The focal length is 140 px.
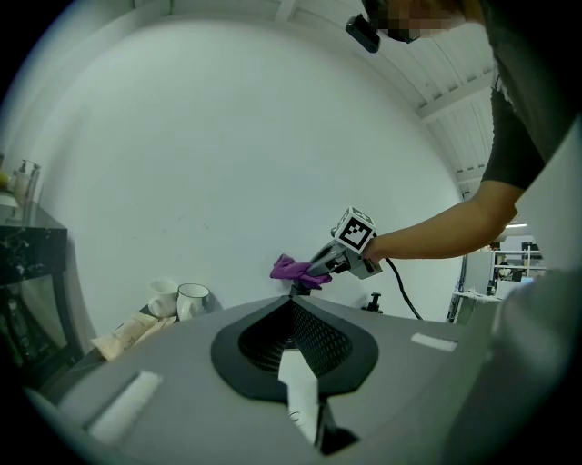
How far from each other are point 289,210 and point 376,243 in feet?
0.815

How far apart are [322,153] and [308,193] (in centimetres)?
17.1

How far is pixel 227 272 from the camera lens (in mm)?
343

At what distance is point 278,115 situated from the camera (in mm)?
397

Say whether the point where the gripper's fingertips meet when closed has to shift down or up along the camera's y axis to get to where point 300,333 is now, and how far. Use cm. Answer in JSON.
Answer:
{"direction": "down", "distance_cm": 2.4}

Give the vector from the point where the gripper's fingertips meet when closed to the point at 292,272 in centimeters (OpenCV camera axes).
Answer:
(-0.5, 4.9, 22.7)

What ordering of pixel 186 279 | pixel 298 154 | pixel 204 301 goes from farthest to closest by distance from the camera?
pixel 298 154
pixel 186 279
pixel 204 301

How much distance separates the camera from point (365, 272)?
0.950 feet

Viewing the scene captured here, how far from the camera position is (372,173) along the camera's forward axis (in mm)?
519

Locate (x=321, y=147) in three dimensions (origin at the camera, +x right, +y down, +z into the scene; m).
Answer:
(0.109, -0.304, 0.444)

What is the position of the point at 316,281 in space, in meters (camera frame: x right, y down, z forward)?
(0.062, 0.124, 0.328)

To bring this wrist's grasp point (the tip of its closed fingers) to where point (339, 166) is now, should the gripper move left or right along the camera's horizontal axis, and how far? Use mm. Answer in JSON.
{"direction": "right", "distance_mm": 171}

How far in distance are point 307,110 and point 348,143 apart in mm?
211

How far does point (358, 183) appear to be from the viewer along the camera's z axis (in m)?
0.491

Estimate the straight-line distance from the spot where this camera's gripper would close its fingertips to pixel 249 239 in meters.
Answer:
0.285

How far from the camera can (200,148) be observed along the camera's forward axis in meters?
0.324

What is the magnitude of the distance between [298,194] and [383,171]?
462mm

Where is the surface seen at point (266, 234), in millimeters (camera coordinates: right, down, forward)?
(-68, 9, 381)

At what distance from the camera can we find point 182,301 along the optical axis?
0.237 metres

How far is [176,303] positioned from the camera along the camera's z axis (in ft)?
0.806

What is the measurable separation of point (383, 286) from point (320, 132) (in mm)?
699

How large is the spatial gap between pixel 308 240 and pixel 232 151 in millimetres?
355

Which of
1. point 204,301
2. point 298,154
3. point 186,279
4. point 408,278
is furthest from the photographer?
point 408,278

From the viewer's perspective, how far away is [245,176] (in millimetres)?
365

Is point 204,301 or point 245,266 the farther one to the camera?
point 245,266

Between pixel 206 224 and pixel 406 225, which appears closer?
pixel 206 224

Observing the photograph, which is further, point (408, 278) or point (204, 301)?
point (408, 278)
